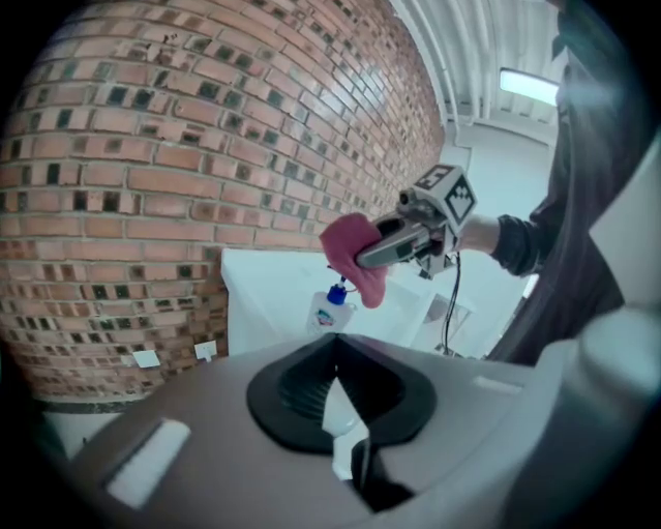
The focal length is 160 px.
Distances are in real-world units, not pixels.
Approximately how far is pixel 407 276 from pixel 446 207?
1059 millimetres

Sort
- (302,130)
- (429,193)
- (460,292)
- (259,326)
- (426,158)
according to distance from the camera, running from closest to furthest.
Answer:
(429,193)
(259,326)
(302,130)
(426,158)
(460,292)

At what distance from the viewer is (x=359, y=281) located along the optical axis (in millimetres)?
208

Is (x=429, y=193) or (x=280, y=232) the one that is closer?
(x=429, y=193)

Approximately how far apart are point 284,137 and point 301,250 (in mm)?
420

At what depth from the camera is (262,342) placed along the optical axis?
0.831ft

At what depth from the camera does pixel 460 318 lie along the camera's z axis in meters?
1.313

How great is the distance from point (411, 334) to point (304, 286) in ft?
1.243

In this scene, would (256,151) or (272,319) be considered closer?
(272,319)

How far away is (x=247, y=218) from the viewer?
0.437 metres

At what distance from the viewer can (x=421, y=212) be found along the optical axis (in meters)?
0.188

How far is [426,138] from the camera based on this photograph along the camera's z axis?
1.002 m

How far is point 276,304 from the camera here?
366 mm

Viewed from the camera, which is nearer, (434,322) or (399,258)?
(399,258)

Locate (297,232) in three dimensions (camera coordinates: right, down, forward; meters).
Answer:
(-0.129, -0.125, 0.593)

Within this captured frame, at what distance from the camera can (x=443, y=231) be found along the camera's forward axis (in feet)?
0.552

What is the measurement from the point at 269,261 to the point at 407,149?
1133mm

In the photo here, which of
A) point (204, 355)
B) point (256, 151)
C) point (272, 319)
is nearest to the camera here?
point (272, 319)

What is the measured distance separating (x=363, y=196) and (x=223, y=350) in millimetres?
1009

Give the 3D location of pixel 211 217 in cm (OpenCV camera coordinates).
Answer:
(-32.7, -12.7, 36.0)

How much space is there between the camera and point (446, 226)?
163 millimetres

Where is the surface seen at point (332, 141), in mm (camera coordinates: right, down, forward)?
(6, -467, 498)

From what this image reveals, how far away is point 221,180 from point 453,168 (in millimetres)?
493
